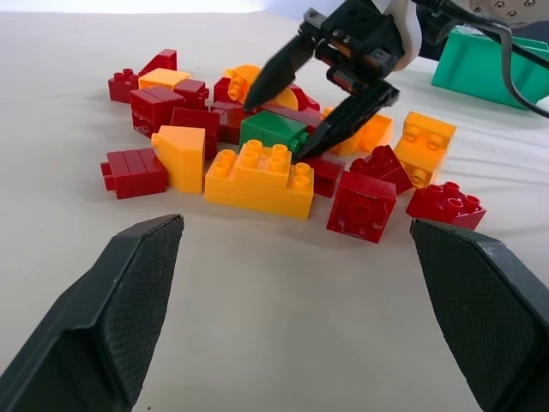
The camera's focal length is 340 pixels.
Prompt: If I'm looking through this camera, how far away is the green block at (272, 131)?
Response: 224 mm

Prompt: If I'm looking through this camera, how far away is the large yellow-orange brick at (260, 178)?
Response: 195 mm

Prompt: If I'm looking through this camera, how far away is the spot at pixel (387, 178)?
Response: 228 mm

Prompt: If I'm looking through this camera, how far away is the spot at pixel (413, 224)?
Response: 105 mm

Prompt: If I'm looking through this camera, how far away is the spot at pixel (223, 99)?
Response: 301 mm

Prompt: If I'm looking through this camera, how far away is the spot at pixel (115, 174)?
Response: 187 mm

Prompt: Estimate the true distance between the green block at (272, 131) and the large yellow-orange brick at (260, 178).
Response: 45 mm

